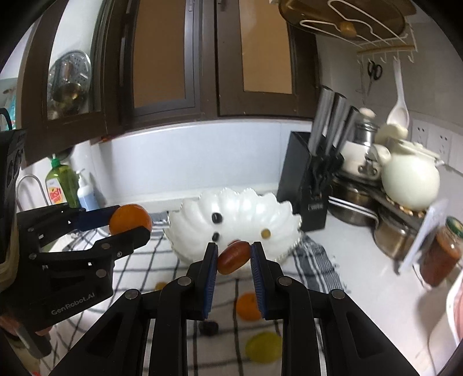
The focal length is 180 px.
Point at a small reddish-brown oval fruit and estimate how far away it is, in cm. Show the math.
Location: (233, 256)
Opposite edges: (225, 248), (242, 266)
Apparent size = sqrt((242 - 225)^2 + (266 - 248)^2) = 25 px
Physical size ≈ 1.7 cm
Depth = focal length * physical size / apparent size = 180 * 1.7 / 25 = 12.2 cm
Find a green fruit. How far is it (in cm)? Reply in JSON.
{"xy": [263, 347], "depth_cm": 15.5}
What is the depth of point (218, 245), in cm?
37.8
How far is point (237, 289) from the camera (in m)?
0.28
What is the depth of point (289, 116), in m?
0.53
